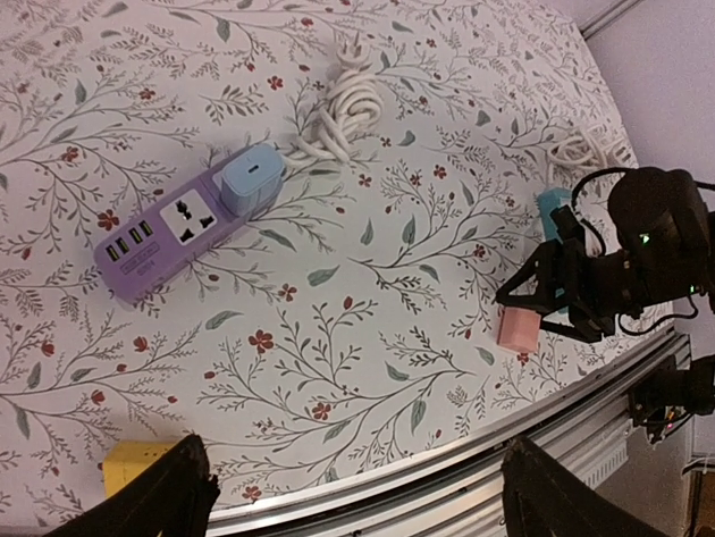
(1) 0.8m — is the spot at pixel 294,295 closer than that to the camera?
Solution: Yes.
(2) In this image, is the spot at pixel 537,400 over 0.85m away from the camera?
Solution: No.
(3) Measure the straight-line distance from the spot at pixel 178,258 to the spot at pixel 294,295.
Solution: 0.102m.
